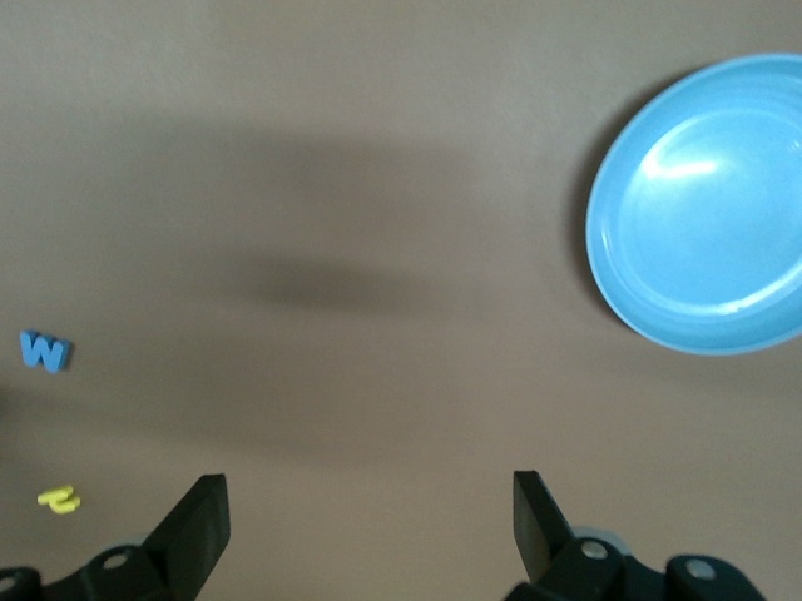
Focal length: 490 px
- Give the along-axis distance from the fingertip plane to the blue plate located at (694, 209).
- ~18.6 cm.
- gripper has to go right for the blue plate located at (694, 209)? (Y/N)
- Y.
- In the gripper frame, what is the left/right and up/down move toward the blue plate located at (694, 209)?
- 21.7 cm right / 10.4 cm up.
